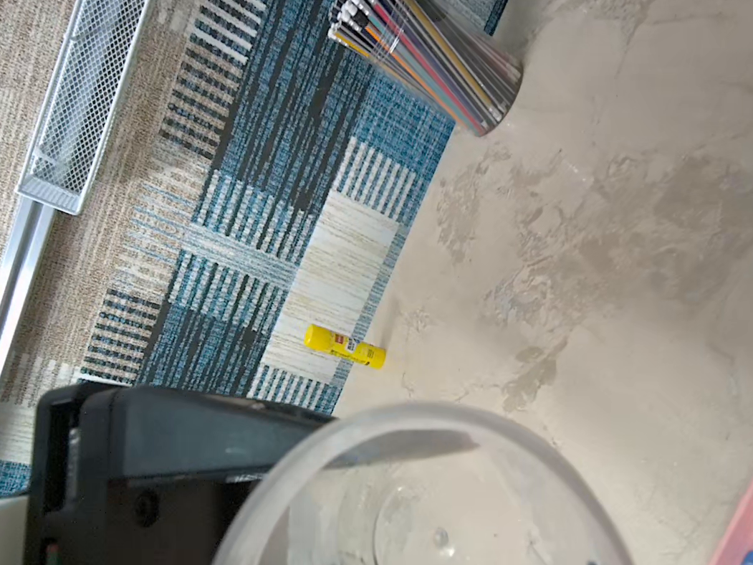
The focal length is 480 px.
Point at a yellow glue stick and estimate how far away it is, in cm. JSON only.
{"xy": [322, 338], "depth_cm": 56.4}
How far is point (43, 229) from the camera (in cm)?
52.8
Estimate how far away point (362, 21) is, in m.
0.442
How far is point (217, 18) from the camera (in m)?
0.545
